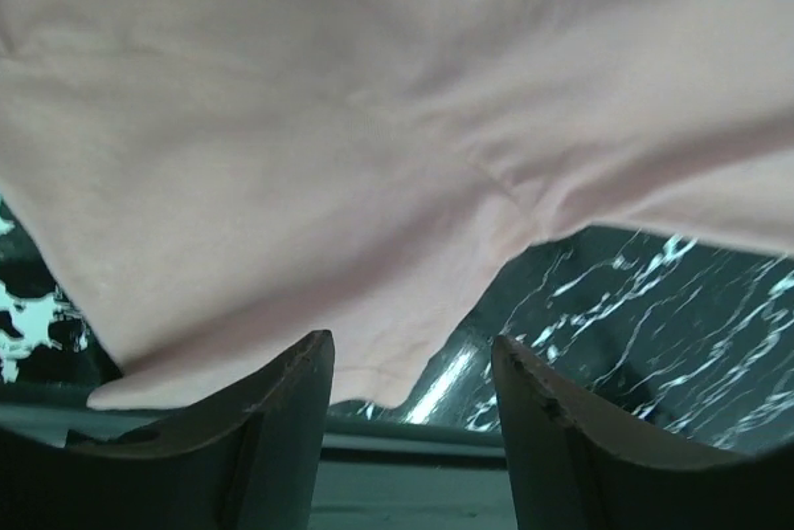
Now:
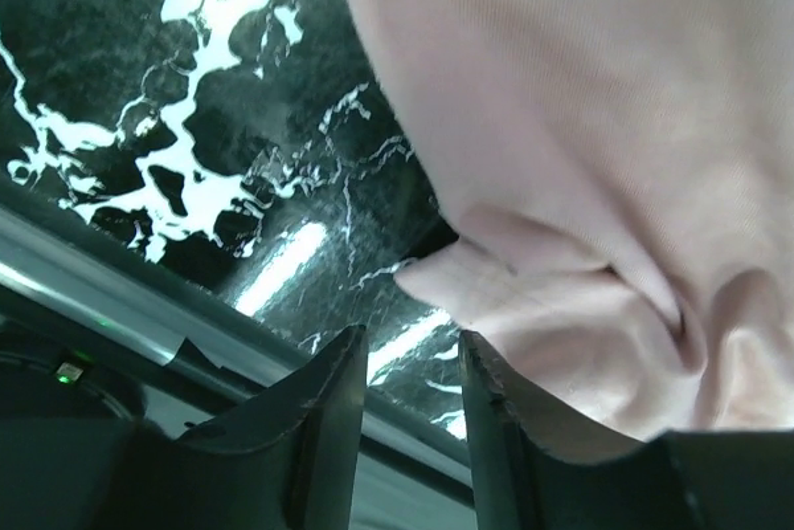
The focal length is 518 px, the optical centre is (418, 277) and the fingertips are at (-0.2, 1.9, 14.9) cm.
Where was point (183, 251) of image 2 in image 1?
[32, 363]
